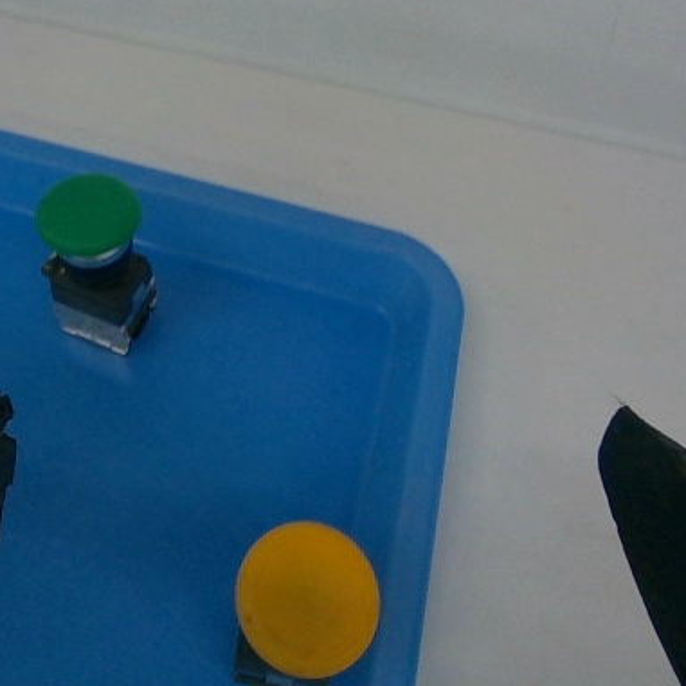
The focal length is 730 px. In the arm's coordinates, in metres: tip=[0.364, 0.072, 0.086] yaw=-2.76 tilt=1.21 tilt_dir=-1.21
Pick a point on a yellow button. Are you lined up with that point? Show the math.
Yellow button: pixel (305, 602)
Going straight down, the gripper lands at: (256, 628)
Gap right in the image ≈ 0.012 m
Gap up in the image ≈ 0.007 m
Image right, in the arm's axes = (cos(yaw), sin(yaw)) = (cos(-2.76), sin(-2.76)) = (-0.928, -0.372)
Image up, in the arm's axes = (-sin(yaw), cos(yaw)) = (0.372, -0.928)
Move = gap right * image right + gap up * image up = 0.012 * (-0.928, -0.372) + 0.007 * (0.372, -0.928) = (-0.009, -0.011) m
Target = tip + move = (0.364, 0.072) + (-0.009, -0.011) = (0.355, 0.061) m
Length of the move = sqrt((-0.009)^2 + (-0.011)^2) = 0.014 m
Lined up (within 0.02 m)? 0.014 < 0.02, so yes
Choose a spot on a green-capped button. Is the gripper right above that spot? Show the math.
Green-capped button: pixel (89, 220)
Going straight down, the gripper lands at: (256, 628)
Gap right in the image ≈ -0.064 m
Gap up in the image ≈ 0.138 m
Image right, in the arm's axes = (cos(yaw), sin(yaw)) = (cos(-2.76), sin(-2.76)) = (-0.928, -0.372)
Image up, in the arm's axes = (-sin(yaw), cos(yaw)) = (0.372, -0.928)
Move = gap right * image right + gap up * image up = -0.064 * (-0.928, -0.372) + 0.138 * (0.372, -0.928) = (0.111, -0.104) m
Target = tip + move = (0.364, 0.072) + (0.111, -0.104) = (0.475, -0.032) m
Length of the move = sqrt(0.111^2 + (-0.104)^2) = 0.152 m
Lined up (within 0.02 m)? 0.152 >= 0.02, so no
